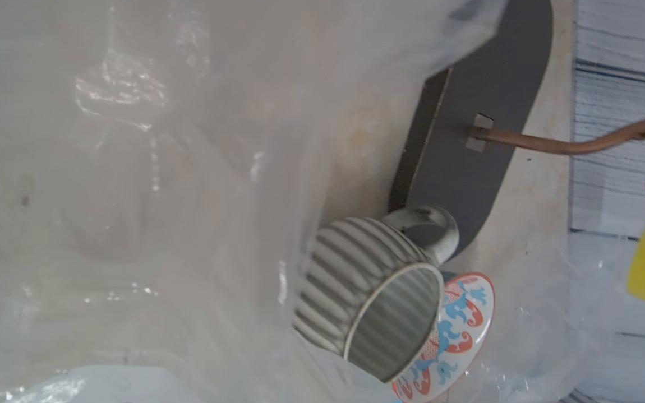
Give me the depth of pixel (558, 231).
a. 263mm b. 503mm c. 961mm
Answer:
b
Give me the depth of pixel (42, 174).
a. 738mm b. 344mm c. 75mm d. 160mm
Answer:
d
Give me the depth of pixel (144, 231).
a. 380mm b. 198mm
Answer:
b
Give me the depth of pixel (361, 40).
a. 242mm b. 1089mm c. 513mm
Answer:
a
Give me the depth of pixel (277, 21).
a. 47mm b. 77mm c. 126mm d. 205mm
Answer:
d
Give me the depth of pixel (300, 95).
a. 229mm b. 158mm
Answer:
a
